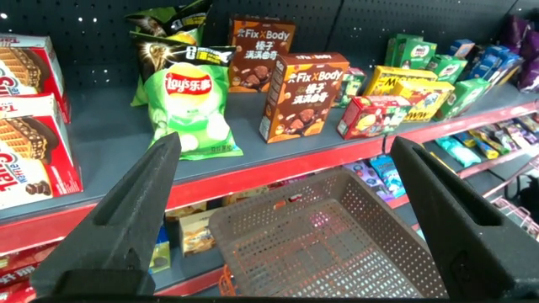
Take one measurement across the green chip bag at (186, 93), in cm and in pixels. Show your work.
Real span: about 19.2 cm
Edge pixels: (183, 45), (191, 159)
Apparent span = sqrt((191 - 183)^2 + (159 - 45)^2) = 114 px
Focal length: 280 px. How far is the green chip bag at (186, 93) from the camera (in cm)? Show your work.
Distance = focal length * real span / apparent span = 280 * 19.2 / 114 = 47.2 cm
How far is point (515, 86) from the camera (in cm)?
117.1
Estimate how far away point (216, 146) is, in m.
0.484
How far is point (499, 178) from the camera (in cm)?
206.5
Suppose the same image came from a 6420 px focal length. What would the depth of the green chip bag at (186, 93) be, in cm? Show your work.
Distance = focal length * real span / apparent span = 6420 * 19.2 / 114 = 1081.3 cm
